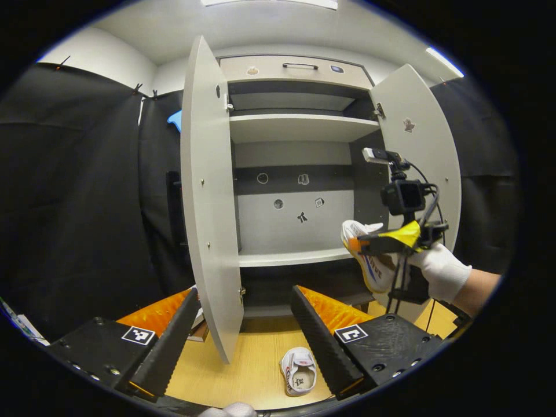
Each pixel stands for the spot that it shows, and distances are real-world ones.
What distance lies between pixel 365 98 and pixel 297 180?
456 millimetres

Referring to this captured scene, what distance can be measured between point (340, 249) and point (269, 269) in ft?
1.055

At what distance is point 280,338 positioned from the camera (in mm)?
461

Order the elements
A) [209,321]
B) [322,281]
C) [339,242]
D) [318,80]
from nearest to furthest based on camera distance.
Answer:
[209,321]
[318,80]
[322,281]
[339,242]

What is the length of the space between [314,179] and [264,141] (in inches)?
10.10

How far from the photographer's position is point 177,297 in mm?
111

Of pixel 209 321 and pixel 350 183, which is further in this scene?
pixel 350 183

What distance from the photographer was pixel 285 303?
520 mm

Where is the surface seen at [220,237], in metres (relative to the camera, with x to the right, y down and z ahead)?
(-0.097, 0.056, 0.304)

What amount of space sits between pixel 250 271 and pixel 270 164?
492 mm

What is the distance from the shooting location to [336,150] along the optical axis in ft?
2.367

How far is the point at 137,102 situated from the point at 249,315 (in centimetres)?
128.7

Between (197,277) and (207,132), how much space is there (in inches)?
9.31

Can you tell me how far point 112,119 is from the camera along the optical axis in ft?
1.712

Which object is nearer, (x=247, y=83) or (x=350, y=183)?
(x=247, y=83)

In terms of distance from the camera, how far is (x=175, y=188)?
22.3 centimetres

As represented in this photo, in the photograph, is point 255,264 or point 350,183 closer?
point 255,264

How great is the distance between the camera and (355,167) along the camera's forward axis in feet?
2.269

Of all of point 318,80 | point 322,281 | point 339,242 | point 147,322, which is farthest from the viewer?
point 339,242

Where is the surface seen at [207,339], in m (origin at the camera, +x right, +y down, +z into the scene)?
(-0.208, 0.489, 0.430)

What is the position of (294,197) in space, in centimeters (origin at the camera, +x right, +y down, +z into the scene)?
(6.5, -4.7, 71.6)

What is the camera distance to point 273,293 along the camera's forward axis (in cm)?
58.0

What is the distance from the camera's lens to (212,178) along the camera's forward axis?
27.4 cm
